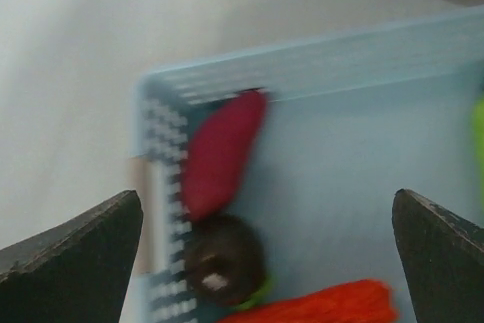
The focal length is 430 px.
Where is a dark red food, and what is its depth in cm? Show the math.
Location: (225, 152)
Opposite edges: (193, 220), (240, 94)
Apparent size = √((240 − 193)² + (220 − 94)²) = 134 px
True size ≈ 10.4 cm
Distance from the camera = focal length × true size ÷ apparent size = 430 × 10.4 ÷ 134 = 33.4 cm
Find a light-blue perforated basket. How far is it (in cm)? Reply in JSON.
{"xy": [360, 57], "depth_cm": 31.3}
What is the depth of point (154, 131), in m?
0.315
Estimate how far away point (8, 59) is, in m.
0.443
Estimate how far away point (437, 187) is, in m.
0.331
